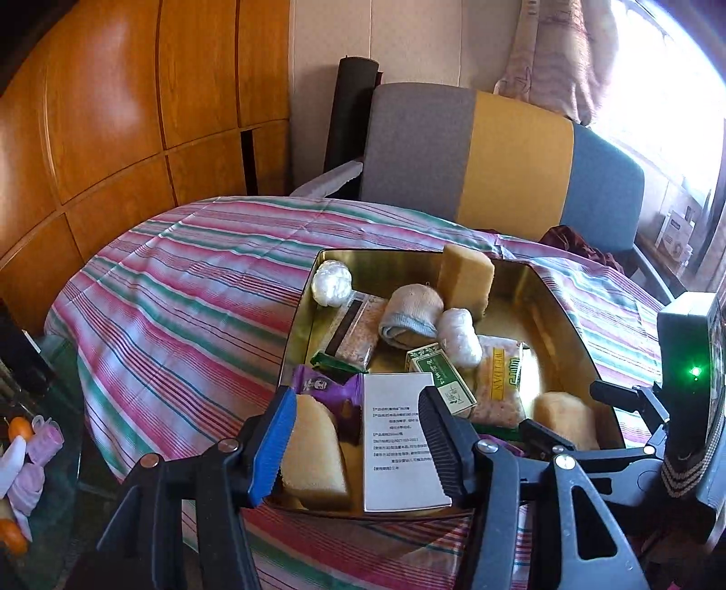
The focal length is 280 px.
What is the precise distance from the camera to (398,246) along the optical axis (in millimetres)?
420

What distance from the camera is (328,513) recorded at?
0.121 metres

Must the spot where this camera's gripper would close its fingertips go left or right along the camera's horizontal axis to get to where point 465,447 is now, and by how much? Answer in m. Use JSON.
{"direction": "right", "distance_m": 0.034}

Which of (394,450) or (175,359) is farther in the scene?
(175,359)

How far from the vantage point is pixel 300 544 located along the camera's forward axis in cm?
13.8

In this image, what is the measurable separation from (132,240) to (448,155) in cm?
96.2

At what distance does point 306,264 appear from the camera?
1.252 feet

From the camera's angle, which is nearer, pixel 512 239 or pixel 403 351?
pixel 403 351

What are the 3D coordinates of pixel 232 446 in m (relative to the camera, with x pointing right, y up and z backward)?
(-0.039, -0.041, -0.074)

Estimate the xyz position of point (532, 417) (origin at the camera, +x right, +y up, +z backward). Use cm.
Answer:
(15.0, -8.6, -19.3)

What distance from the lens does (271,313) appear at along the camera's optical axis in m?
0.310

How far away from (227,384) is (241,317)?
0.308ft

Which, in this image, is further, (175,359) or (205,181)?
(205,181)

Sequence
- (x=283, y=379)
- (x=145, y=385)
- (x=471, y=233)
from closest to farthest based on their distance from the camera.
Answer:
(x=283, y=379) < (x=145, y=385) < (x=471, y=233)

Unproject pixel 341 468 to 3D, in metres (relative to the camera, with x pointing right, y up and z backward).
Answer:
(-0.009, -0.086, -0.142)

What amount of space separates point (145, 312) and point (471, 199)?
949 millimetres

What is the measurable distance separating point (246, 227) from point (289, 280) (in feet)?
0.688

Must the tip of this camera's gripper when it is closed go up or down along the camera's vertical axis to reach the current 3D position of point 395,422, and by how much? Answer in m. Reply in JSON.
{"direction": "down", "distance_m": 0.030}

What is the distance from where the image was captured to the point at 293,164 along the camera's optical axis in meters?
1.268

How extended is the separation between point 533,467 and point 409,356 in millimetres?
164

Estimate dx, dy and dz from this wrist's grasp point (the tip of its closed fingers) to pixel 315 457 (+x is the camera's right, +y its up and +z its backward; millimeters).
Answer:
(-23, -44, -10)

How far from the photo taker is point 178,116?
575mm

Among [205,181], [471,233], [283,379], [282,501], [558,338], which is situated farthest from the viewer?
[205,181]

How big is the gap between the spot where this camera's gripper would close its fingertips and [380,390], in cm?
5.1

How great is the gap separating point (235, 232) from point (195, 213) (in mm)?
198

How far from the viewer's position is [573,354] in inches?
8.56

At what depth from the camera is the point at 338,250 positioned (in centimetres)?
31.2
